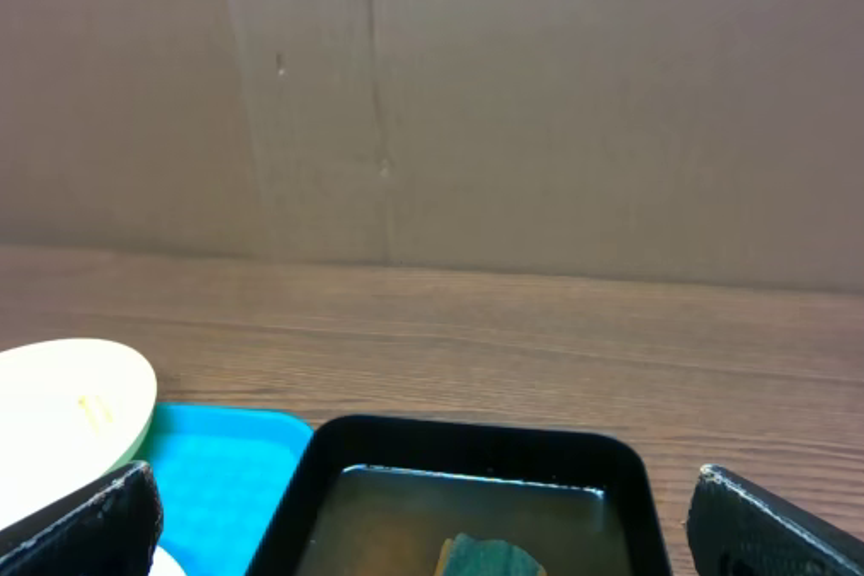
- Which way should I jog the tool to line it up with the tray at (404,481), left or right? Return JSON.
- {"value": "left"}
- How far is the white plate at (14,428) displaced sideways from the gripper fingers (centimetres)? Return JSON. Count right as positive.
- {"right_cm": -28.3}
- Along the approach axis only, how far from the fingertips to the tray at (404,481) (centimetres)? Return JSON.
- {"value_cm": 19.0}
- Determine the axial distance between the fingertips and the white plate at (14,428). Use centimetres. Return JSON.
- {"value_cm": 23.1}
